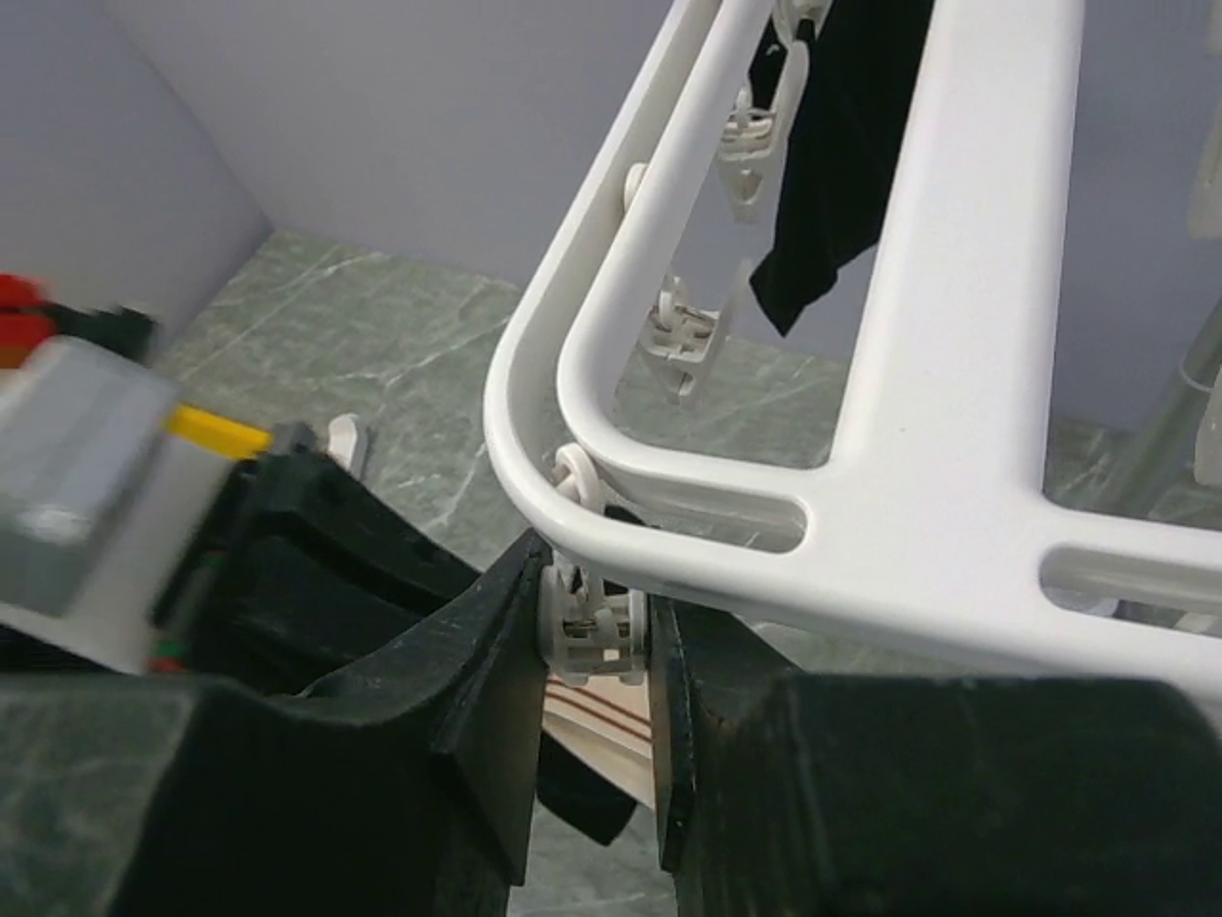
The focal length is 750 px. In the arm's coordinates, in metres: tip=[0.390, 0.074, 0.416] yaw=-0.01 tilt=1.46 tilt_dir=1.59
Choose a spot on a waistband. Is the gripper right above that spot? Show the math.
Waistband: pixel (608, 723)
Spot straight below the gripper: (598, 547)
Error right in the image ≈ -0.014 m
Error up in the image ≈ -0.017 m
Image right, in the arm's axes = (cos(yaw), sin(yaw)) = (cos(-0.01), sin(-0.01)) = (1.000, -0.010)
Image up, in the arm's axes = (-sin(yaw), cos(yaw)) = (0.010, 1.000)
Move = error right * image right + error up * image up = -0.014 * (1.000, -0.010) + (-0.017) * (0.010, 1.000) = (-0.014, -0.017) m
Target = tip + move = (0.390, 0.074) + (-0.014, -0.017) = (0.376, 0.057) m
Distance to move = sqrt((-0.014)^2 + (-0.017)^2) = 0.022 m
Lined up (within 0.02 m)? 0.022 >= 0.02, so no
